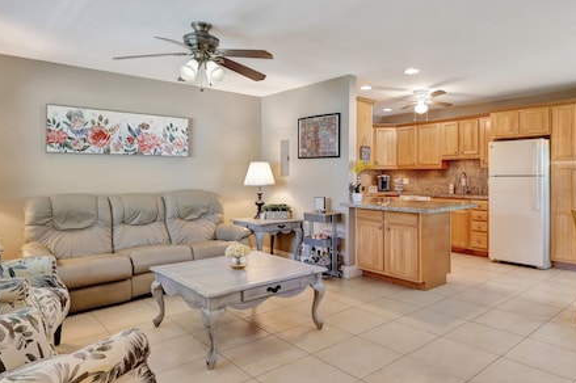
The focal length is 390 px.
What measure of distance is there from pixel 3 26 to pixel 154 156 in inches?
80.9

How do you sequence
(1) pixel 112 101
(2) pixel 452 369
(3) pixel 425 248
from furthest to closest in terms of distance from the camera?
1. (1) pixel 112 101
2. (3) pixel 425 248
3. (2) pixel 452 369

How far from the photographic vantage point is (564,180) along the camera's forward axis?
15.8 ft

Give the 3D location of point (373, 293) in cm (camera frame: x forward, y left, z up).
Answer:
(419, -95, -111)

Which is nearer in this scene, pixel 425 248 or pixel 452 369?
pixel 452 369

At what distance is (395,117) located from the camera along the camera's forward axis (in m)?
8.03

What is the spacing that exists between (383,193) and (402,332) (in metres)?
4.38

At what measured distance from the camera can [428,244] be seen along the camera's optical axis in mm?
4188

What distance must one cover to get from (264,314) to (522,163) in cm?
395

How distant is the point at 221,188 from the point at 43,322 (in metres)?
3.78

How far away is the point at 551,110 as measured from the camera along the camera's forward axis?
490 cm

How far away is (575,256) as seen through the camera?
15.5 ft

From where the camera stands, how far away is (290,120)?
5609mm

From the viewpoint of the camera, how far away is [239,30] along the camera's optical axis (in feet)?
11.1

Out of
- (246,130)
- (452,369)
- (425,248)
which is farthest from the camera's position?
(246,130)

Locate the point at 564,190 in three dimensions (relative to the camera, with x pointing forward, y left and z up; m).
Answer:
(4.82, -3.71, 0.01)

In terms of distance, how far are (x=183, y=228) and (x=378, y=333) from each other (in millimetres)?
2787

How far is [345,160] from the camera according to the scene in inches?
189

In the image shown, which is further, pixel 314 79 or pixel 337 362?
pixel 314 79

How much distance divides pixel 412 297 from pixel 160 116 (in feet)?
12.5

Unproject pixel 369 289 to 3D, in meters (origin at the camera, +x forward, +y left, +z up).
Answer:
(4.34, -0.94, -1.10)

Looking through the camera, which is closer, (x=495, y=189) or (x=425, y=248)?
(x=425, y=248)

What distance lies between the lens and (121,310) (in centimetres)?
388
